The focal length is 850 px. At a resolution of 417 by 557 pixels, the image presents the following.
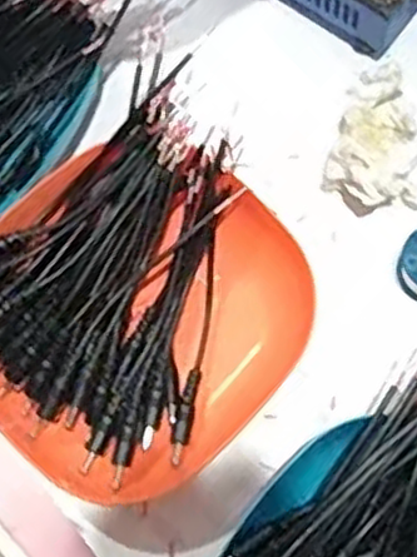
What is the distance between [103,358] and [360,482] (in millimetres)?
118

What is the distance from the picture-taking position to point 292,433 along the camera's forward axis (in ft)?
1.228

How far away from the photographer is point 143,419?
0.367 metres

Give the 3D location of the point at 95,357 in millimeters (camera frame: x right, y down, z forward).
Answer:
(-47, 32, 369)

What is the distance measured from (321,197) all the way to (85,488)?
0.165 meters

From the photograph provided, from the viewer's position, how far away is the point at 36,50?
0.405 meters

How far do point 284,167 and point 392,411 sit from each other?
13.1cm

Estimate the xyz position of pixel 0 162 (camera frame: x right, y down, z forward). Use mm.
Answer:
(-98, -55, 405)

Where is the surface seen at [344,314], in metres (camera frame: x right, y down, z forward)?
(0.063, 0.016, 0.389)

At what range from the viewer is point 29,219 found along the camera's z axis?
15.00 inches

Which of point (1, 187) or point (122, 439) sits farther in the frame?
point (1, 187)

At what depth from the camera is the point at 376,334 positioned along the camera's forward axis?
1.258 feet

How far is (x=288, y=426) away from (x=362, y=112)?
146mm

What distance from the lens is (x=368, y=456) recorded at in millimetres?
335

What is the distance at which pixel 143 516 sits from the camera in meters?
0.371

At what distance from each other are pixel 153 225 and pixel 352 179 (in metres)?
0.092

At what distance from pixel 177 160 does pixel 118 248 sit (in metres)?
0.046

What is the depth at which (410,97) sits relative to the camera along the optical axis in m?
0.413

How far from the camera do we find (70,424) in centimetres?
37.8
